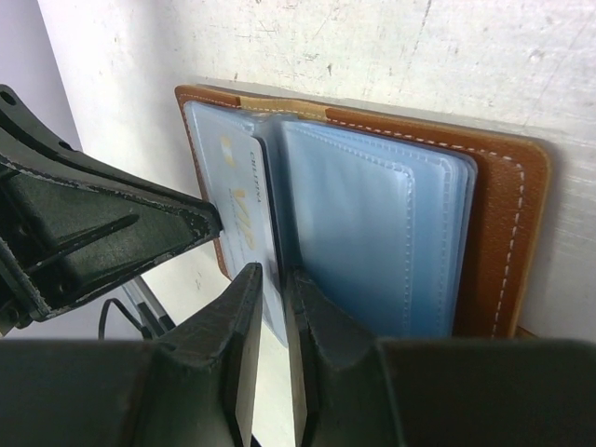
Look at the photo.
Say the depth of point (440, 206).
about 8.5 cm
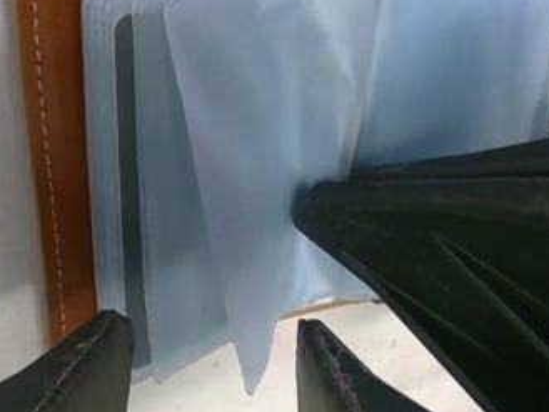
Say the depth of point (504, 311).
about 16.4 cm
